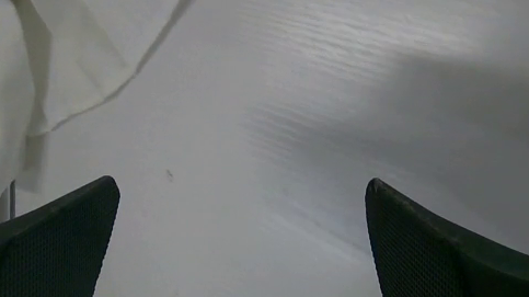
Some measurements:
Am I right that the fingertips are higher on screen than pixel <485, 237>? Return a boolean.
True.

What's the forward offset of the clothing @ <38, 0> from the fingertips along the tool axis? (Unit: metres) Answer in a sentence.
Along where the gripper points, the separation between its tips and the clothing @ <38, 0> is 0.155 metres.

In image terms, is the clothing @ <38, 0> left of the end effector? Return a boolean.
true

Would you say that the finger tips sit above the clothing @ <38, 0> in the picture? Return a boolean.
False.

